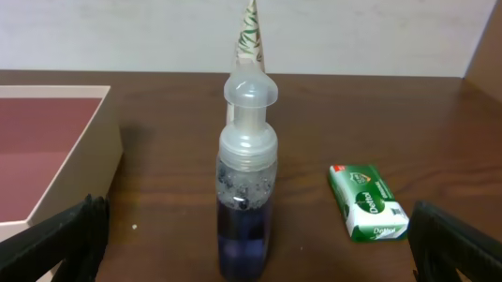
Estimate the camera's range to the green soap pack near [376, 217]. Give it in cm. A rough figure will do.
Roughly 28cm from the viewpoint.
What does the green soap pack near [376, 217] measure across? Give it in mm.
It measures about 53mm.
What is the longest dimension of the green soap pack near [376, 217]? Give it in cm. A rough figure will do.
Approximately 8cm.
